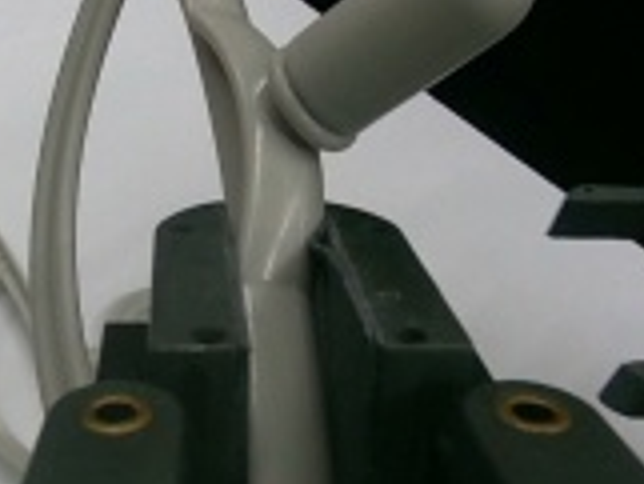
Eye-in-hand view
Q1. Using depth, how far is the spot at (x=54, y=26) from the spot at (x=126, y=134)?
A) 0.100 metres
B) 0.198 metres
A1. A) 0.100 metres

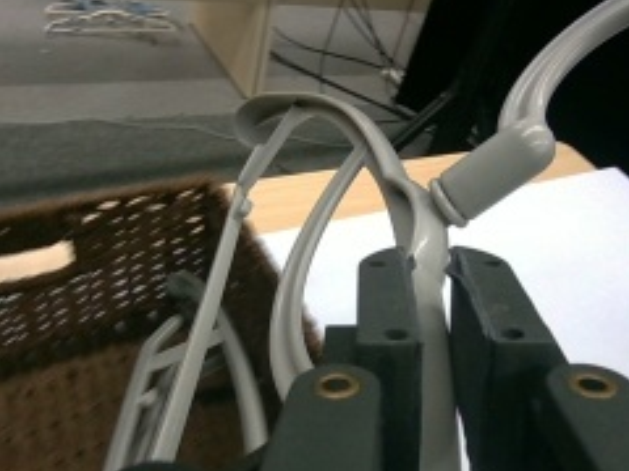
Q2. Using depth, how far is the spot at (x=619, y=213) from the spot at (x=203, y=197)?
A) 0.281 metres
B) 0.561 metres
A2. B) 0.561 metres

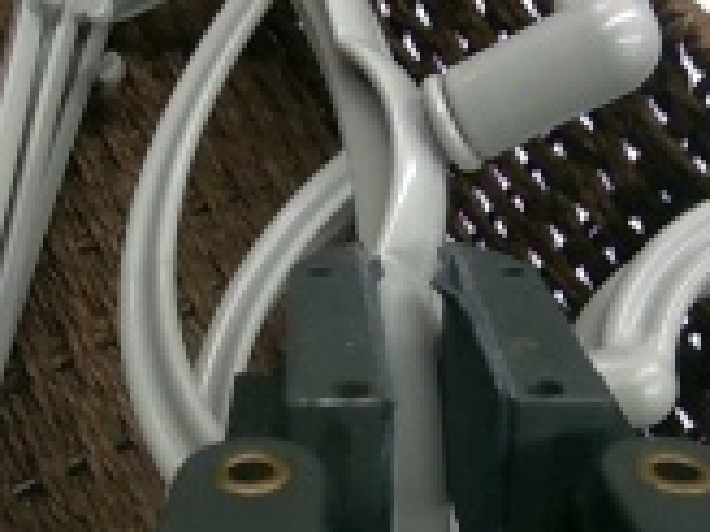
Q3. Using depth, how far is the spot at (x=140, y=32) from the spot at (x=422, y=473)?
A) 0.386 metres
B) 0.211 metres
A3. B) 0.211 metres

